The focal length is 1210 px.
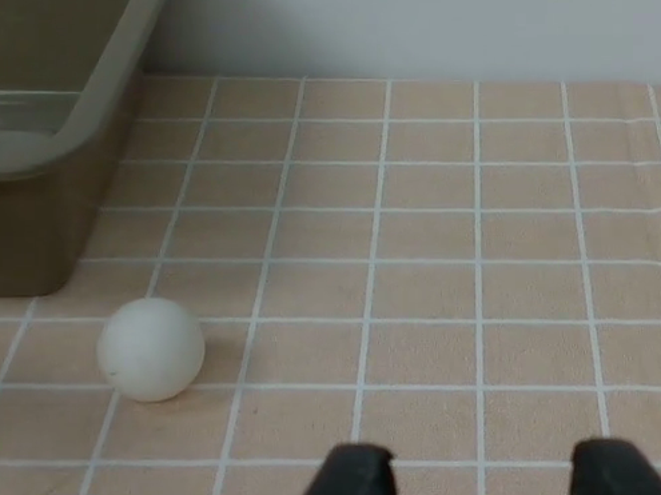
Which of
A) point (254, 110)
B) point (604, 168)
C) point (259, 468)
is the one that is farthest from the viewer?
point (254, 110)

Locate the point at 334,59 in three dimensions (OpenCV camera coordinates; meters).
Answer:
(0.002, -0.107, 0.684)

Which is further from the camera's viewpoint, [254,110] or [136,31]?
[254,110]

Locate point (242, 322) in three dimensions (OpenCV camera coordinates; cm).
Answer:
(-3.8, 3.2, 52.8)

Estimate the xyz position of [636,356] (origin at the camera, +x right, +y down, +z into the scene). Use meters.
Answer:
(0.127, 0.046, 0.496)

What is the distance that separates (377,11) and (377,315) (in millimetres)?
210

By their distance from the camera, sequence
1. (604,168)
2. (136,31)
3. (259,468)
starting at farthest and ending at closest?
(604,168)
(136,31)
(259,468)

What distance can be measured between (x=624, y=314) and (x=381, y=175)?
0.501ft

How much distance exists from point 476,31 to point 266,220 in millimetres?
172

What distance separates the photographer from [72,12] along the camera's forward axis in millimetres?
653

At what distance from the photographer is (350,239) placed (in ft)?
1.865

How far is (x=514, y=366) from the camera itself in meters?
0.496

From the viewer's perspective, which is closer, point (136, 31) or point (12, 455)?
point (12, 455)

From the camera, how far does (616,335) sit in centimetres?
50.5

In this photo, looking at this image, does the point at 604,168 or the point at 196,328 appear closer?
the point at 196,328

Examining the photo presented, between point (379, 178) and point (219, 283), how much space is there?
0.107m

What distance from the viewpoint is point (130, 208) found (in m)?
0.597

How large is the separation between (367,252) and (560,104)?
0.163 m

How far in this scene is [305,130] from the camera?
64.4 centimetres

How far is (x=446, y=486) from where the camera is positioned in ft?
1.471

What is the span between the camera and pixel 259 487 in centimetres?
45.5

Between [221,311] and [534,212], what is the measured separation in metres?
0.158

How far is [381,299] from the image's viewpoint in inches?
21.02
